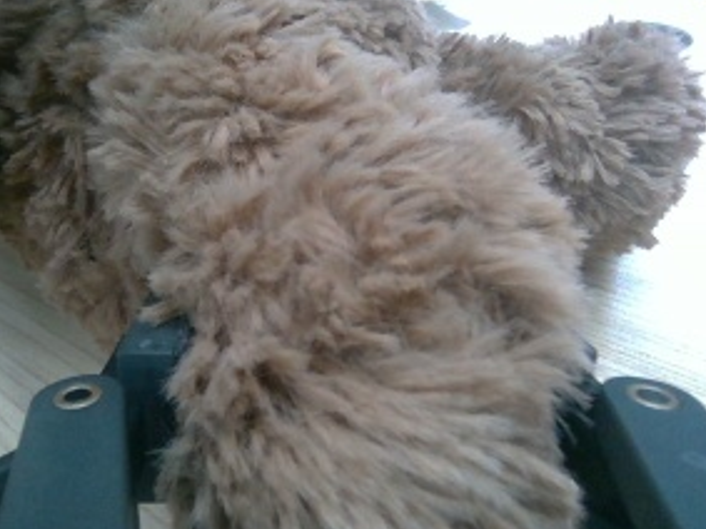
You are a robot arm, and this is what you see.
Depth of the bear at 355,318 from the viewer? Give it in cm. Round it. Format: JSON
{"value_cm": 7}
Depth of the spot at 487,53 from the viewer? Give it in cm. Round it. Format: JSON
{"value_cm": 14}
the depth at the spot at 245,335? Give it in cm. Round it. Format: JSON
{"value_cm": 7}
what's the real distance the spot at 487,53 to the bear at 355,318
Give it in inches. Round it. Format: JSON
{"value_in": 4}
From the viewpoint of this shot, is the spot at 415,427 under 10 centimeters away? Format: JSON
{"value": true}
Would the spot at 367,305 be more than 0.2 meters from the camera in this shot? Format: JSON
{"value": false}
